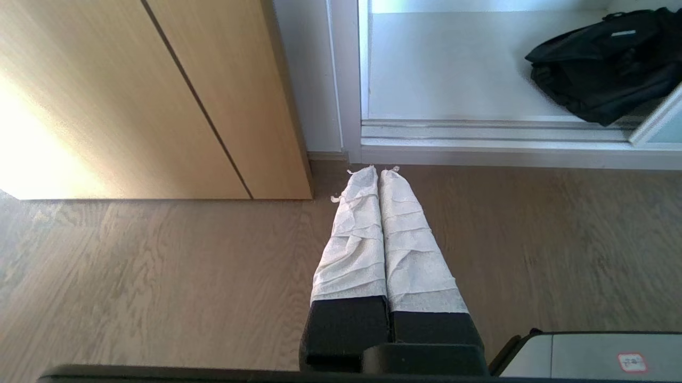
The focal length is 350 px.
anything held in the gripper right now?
No, nothing
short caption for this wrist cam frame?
Gripper above wood floor near cabinet
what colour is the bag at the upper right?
Black
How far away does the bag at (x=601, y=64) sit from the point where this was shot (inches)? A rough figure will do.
32 in
